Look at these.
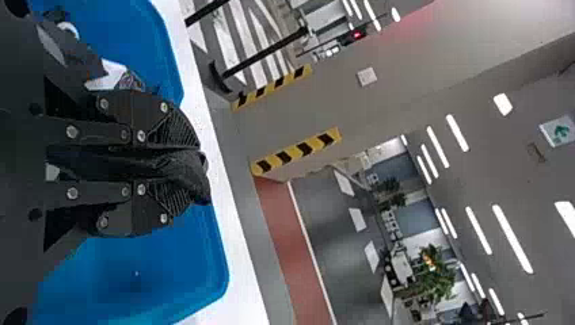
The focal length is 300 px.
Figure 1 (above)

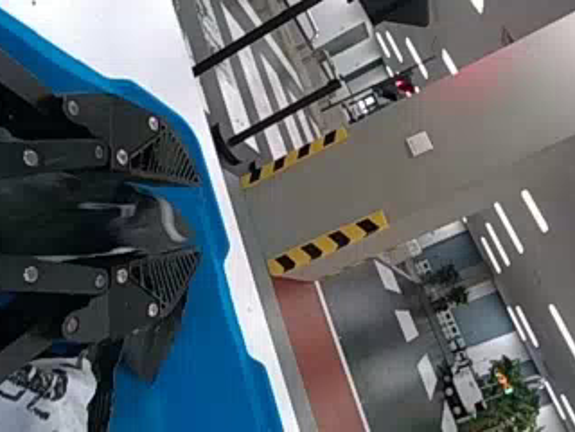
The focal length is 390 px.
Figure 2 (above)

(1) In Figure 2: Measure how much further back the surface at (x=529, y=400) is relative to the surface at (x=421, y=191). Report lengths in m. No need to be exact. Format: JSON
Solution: {"value_m": 5.4}
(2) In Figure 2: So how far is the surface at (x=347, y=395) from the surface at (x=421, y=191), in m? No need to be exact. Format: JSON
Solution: {"value_m": 1.6}
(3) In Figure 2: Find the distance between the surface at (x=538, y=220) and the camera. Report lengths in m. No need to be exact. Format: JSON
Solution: {"value_m": 5.5}
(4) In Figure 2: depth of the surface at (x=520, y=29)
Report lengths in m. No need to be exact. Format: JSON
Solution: {"value_m": 3.6}
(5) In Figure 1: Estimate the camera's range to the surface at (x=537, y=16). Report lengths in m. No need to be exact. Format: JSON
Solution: {"value_m": 1.9}
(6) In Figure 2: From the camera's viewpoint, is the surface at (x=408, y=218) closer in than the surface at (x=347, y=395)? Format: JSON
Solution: {"value": true}
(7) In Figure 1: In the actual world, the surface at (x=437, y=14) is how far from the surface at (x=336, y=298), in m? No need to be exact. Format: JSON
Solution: {"value_m": 3.0}
